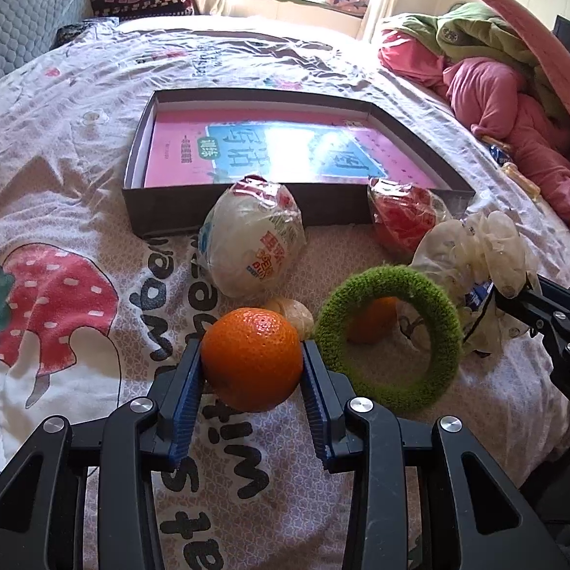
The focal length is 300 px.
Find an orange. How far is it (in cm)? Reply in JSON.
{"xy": [250, 352], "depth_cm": 9.8}
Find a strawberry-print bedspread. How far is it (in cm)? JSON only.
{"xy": [19, 301], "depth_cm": 14.0}
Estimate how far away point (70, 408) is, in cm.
11.4
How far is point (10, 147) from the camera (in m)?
0.240
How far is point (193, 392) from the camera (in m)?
0.090
